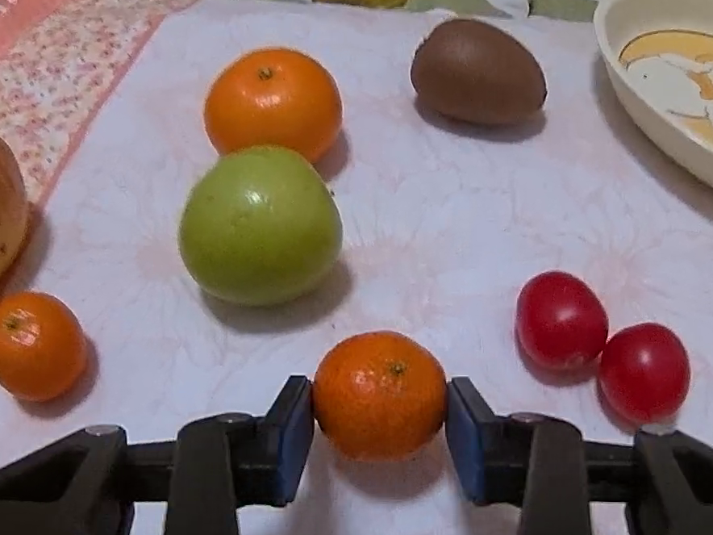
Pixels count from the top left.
gripper aperture needed for the brown kiwi?
0.064 metres
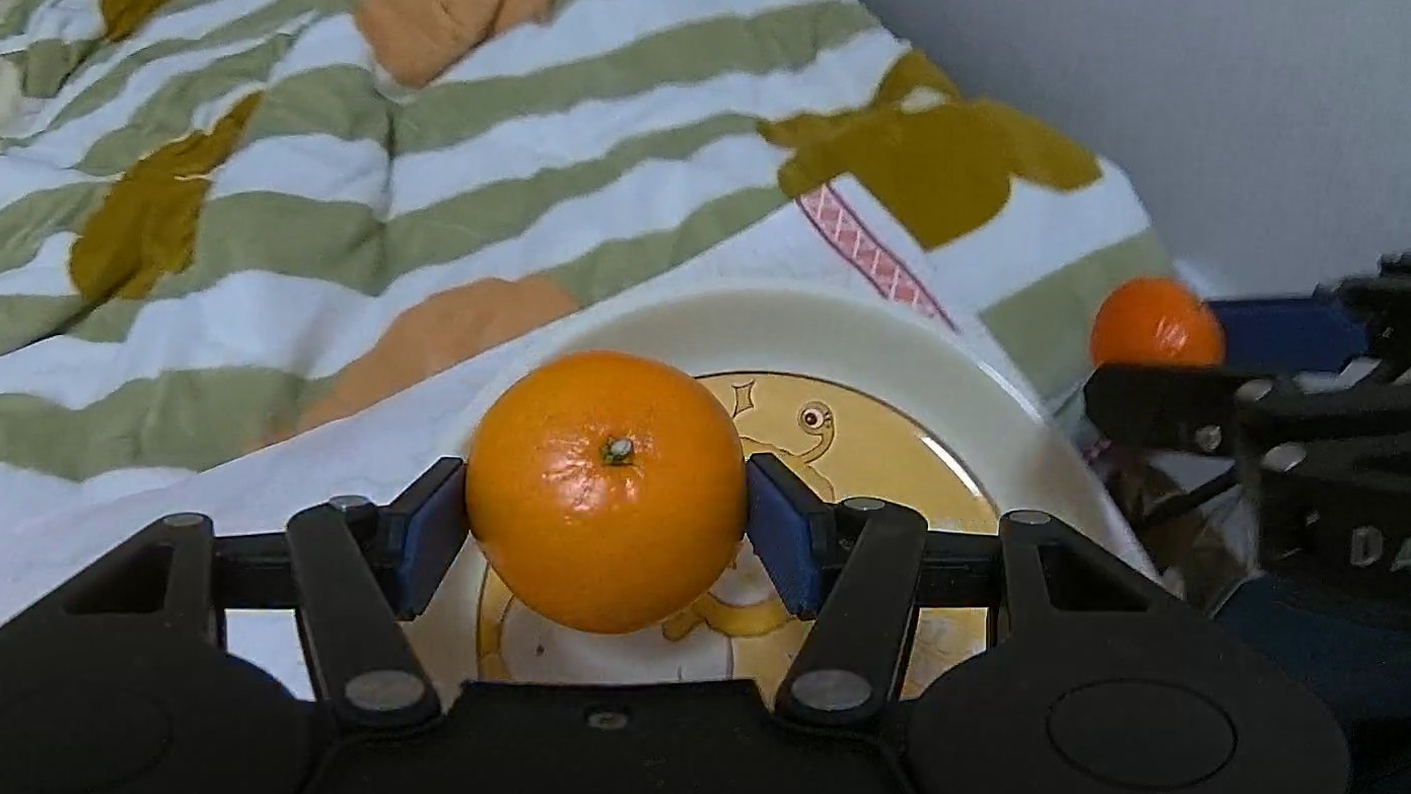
gripper aperture needed for the small orange @ column 608, row 470?
0.052 metres
